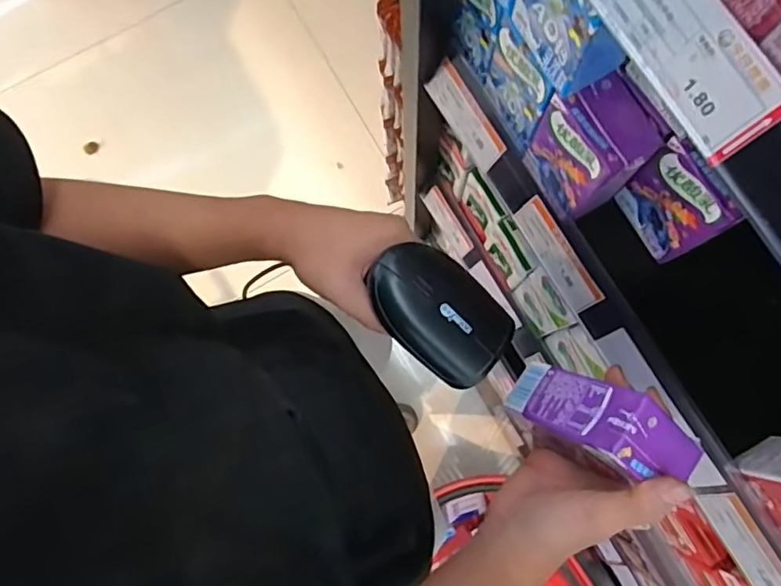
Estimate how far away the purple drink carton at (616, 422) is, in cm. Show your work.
Edge pixels: (520, 375), (696, 467)
Physical span ≈ 12.7 cm
Span in pixels = √((696 − 520)² + (467 − 375)²) = 199 px
Focal length ≈ 590 px
Distance from the camera = focal length × physical span / span in pixels = 590 × 12.7 / 199 = 37.7 cm
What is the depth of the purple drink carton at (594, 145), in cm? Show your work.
Edge pixels: (536, 182), (641, 102)
Physical span ≈ 9.2 cm
Span in pixels = √((641 − 536)² + (182 − 102)²) = 132 px
Distance from the camera = focal length × physical span / span in pixels = 590 × 9.2 / 132 = 41.1 cm
